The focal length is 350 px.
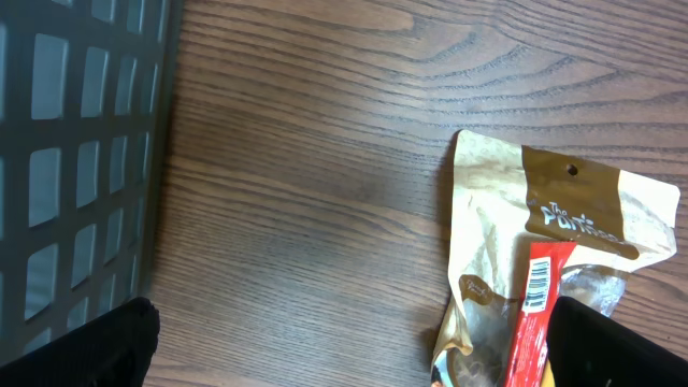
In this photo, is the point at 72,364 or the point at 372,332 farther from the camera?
the point at 372,332

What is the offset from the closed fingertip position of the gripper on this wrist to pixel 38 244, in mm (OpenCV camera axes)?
(-118, -14, 38)

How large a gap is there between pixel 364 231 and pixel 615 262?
15.4 cm

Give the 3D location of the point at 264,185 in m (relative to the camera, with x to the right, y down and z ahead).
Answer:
(-0.056, -0.006, 0.241)

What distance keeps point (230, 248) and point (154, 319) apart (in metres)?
0.17

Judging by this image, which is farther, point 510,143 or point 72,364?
point 510,143

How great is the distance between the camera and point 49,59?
12.1cm

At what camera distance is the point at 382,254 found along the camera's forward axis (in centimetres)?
24.9

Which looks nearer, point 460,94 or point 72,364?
point 72,364

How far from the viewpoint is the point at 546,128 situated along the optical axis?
22.8 cm

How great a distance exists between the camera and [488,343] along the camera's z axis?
0.24 metres

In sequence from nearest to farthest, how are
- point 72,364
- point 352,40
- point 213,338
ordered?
point 72,364 < point 352,40 < point 213,338

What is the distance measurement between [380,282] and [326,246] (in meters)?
0.05

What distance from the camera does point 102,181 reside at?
168 mm

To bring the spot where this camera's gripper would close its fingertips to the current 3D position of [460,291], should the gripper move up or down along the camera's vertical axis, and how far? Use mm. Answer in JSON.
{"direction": "down", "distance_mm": 32}

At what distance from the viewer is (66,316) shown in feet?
0.52

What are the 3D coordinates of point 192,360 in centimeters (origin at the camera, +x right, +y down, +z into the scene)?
(-12.1, 13.1, 27.3)

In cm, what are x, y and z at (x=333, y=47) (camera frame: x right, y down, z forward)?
(-0.8, -9.3, 22.1)

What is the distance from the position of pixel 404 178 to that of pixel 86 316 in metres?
0.20

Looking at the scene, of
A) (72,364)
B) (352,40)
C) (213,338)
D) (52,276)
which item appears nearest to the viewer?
(72,364)

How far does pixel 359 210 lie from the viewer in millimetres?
243

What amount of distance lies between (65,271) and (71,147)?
0.180 ft

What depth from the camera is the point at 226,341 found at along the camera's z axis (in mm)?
268

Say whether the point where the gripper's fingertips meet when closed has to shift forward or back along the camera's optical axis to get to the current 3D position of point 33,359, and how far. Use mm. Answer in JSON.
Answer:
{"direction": "back", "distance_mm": 37}

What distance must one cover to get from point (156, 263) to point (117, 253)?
62mm

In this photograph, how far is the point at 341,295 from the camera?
10.12 inches

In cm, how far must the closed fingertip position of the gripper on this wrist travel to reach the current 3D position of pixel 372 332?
18.4
